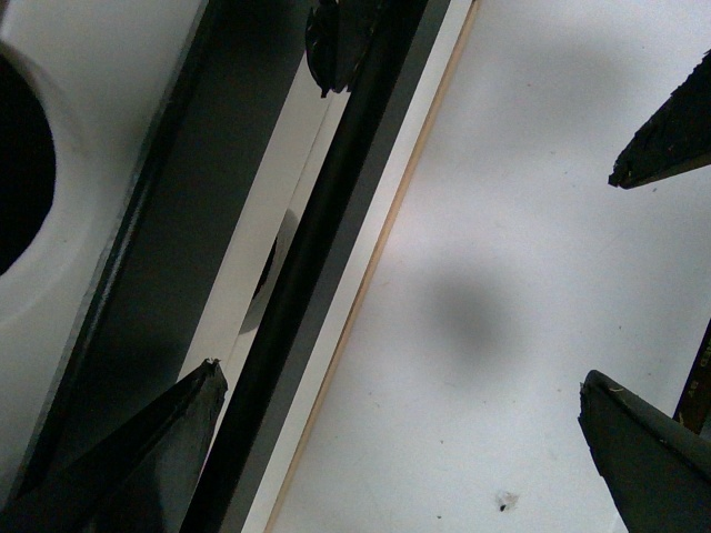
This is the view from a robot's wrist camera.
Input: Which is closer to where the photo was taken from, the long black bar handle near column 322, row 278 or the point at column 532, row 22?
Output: The nearer one is the long black bar handle near column 322, row 278.
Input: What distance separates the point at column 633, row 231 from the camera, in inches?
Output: Estimated at 8.0 inches.
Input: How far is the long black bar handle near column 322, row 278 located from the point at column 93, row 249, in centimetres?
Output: The distance is about 4.0 centimetres.
